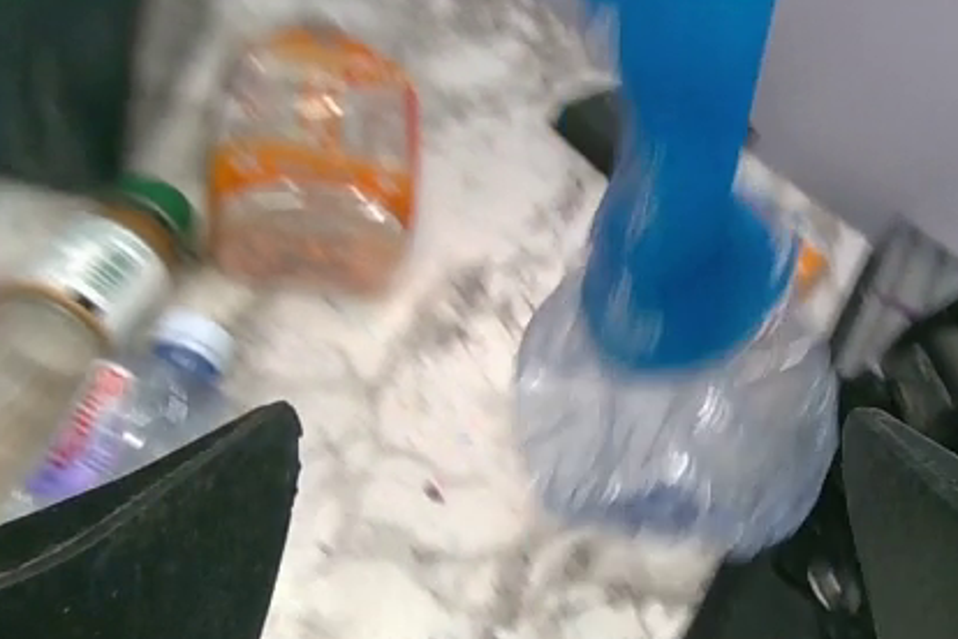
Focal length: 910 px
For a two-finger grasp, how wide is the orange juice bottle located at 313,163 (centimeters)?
10.2 cm.
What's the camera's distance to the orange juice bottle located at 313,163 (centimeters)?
45.3 cm.
